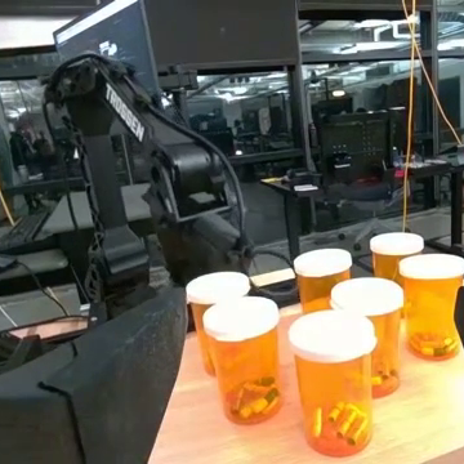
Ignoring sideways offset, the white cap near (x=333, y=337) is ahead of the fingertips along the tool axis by 9.0 centimetres.
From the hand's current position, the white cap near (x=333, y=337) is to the right.
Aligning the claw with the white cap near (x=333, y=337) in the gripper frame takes 1.3 centimetres right and 7.3 centimetres down.
